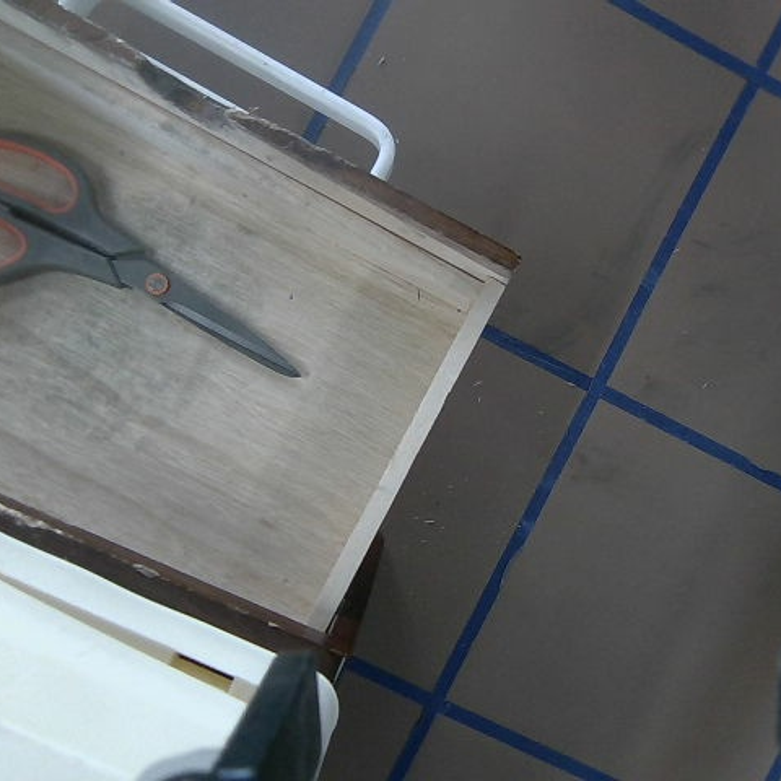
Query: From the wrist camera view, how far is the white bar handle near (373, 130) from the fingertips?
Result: 27.8 cm
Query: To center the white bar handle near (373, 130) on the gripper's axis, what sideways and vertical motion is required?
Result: 6.8 cm left / 16.1 cm up
